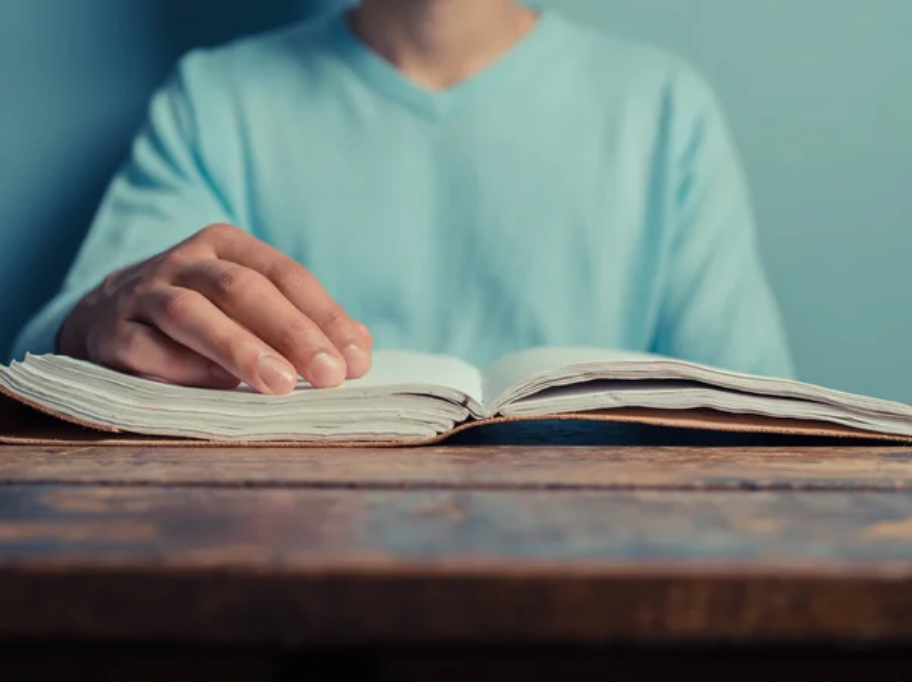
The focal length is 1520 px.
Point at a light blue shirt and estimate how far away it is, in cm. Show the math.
Pixel: (459, 193)
Endpoints: (131, 157), (751, 230)
Size in pixels = √((751 - 131)² + (230 - 157)²) = 624 px
Real size ≈ 47.0 cm
Depth = focal length × real size / size in pixels = 1520 × 47.0 / 624 = 114.5 cm
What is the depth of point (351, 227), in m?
1.134
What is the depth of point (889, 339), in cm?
123.0
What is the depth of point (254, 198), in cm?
114.8
